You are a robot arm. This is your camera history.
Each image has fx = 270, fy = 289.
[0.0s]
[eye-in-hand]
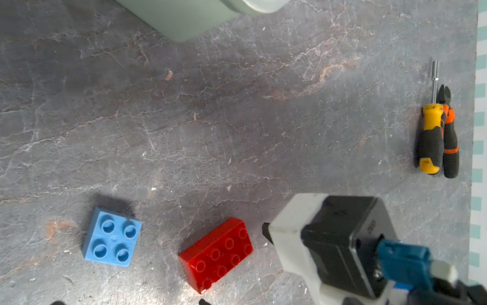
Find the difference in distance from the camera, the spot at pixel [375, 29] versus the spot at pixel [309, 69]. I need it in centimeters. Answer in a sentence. Depth-wise, the spot at pixel [375, 29] exceeds the spot at pixel [309, 69] by 9.1 cm.
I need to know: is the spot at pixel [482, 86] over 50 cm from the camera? Yep
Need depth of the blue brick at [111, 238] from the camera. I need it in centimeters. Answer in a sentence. The blue brick at [111, 238] lies at roughly 17.8 cm from the camera.
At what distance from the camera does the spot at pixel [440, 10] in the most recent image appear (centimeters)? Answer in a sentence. The camera is separated from the spot at pixel [440, 10] in the most recent image by 57.3 cm.
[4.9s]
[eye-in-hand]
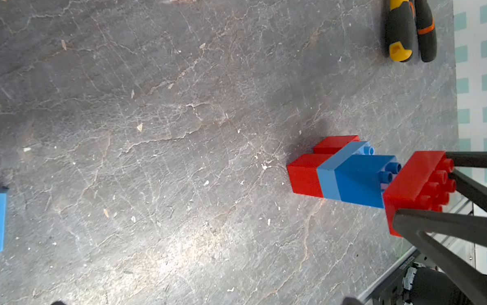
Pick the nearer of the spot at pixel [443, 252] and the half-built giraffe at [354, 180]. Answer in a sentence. When the spot at pixel [443, 252] and the half-built giraffe at [354, 180] are compared by distance to the camera, the closer is the spot at pixel [443, 252].
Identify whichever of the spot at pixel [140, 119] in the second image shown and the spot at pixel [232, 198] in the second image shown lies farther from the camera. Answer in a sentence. When the spot at pixel [140, 119] in the second image shown and the spot at pixel [232, 198] in the second image shown are compared by camera distance, the farther is the spot at pixel [232, 198] in the second image shown.
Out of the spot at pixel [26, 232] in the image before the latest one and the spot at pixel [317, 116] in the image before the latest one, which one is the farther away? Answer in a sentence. Of the spot at pixel [26, 232] in the image before the latest one and the spot at pixel [317, 116] in the image before the latest one, the more remote from the camera is the spot at pixel [317, 116] in the image before the latest one.
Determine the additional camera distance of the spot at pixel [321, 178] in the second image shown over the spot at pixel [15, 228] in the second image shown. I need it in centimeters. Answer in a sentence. Behind the spot at pixel [15, 228] in the second image shown, at a greater camera distance, sits the spot at pixel [321, 178] in the second image shown, by 13.4 cm.
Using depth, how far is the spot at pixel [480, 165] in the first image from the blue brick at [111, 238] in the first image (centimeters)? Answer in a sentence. The distance of the spot at pixel [480, 165] in the first image from the blue brick at [111, 238] in the first image is about 83.8 cm.
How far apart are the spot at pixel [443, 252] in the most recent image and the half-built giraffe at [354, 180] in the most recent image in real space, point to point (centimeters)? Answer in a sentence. The 3D distance between the spot at pixel [443, 252] in the most recent image and the half-built giraffe at [354, 180] in the most recent image comes to 8.6 cm.
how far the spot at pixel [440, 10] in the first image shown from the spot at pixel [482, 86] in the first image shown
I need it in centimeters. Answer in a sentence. The spot at pixel [440, 10] in the first image shown and the spot at pixel [482, 86] in the first image shown are 26.6 cm apart.
